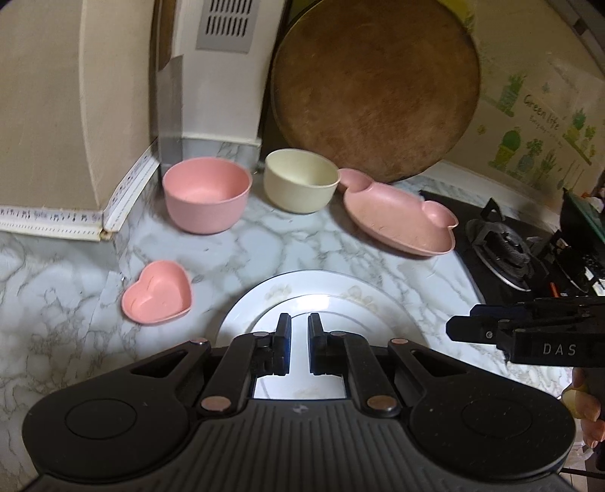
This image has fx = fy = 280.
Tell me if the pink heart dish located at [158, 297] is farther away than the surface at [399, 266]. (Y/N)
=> N.
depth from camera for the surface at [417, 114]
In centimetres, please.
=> 42.7 centimetres.
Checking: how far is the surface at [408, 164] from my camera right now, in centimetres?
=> 51.0 centimetres.
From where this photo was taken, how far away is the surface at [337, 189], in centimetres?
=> 49.7 centimetres.
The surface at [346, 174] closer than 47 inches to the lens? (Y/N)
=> Y.
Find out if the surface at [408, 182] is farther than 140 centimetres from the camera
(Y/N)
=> N.
